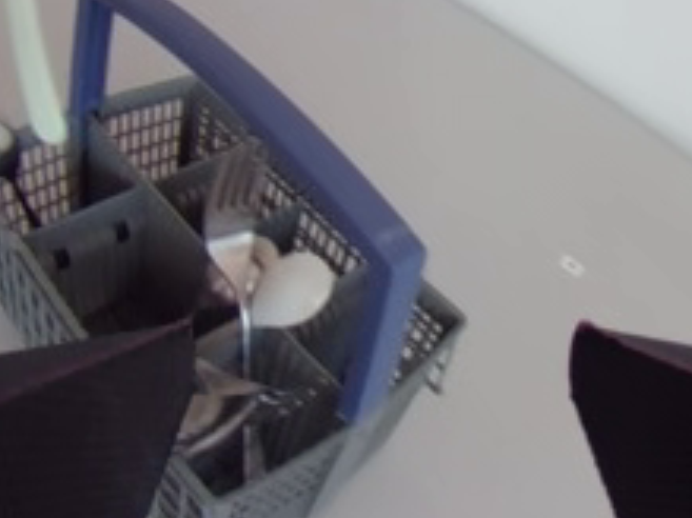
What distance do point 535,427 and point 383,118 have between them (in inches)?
12.20

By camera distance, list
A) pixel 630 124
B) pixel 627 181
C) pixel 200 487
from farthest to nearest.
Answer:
1. pixel 630 124
2. pixel 627 181
3. pixel 200 487

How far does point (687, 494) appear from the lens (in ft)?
0.24

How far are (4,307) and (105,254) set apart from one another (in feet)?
0.26

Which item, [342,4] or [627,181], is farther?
[342,4]

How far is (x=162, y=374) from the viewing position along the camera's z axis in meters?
0.10

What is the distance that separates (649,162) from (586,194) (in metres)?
0.11

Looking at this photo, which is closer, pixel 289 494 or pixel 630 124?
pixel 289 494

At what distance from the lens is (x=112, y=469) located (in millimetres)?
86

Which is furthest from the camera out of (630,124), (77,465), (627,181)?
(630,124)

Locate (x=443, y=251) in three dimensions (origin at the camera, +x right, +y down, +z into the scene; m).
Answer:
(0.072, -0.005, 0.530)

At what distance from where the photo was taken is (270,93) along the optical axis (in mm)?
249

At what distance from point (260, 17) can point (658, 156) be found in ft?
1.43

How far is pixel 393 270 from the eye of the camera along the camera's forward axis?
22.4 cm

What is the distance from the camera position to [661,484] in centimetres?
8.0

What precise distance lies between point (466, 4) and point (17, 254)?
2.191 ft

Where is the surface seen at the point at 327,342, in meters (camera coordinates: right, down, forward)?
(-0.009, 0.040, 0.343)

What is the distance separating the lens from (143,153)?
419 millimetres

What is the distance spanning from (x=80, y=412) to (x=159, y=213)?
276 millimetres

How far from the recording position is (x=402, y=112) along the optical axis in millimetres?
637

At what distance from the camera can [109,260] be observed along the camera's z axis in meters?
0.36

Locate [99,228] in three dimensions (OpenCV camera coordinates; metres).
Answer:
(-0.124, -0.013, 0.346)

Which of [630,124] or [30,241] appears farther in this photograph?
[630,124]
